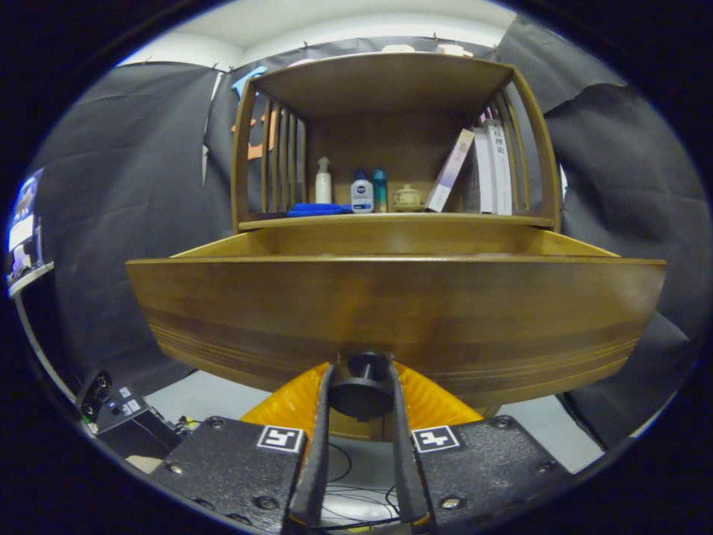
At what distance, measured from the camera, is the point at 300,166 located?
0.639 meters

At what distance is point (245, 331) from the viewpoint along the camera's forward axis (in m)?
0.162

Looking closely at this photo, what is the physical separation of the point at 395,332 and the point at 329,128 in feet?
2.391

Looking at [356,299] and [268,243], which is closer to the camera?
[356,299]

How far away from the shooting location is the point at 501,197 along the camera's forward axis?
0.423m

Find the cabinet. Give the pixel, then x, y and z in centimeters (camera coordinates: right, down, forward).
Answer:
(396,148), at (11.4, -39.9, 60.7)

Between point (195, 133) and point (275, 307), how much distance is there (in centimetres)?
137.7

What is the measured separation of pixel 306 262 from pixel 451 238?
0.261 metres

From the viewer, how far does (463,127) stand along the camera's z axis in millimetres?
546

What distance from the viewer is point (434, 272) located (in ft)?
0.411

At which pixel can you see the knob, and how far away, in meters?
[362, 386], 0.104 meters

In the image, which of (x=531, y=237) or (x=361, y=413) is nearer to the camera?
(x=361, y=413)

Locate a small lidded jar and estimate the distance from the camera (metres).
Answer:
(406, 197), 0.571 metres

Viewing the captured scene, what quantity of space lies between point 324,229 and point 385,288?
259mm

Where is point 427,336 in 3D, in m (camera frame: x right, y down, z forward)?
(0.044, 0.049, 0.138)

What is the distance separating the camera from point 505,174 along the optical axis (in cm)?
40.5

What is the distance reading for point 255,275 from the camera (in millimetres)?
145

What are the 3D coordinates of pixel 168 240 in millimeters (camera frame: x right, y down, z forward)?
(-888, -150, 858)

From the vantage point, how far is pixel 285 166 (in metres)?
0.536

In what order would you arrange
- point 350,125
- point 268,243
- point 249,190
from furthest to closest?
1. point 249,190
2. point 350,125
3. point 268,243
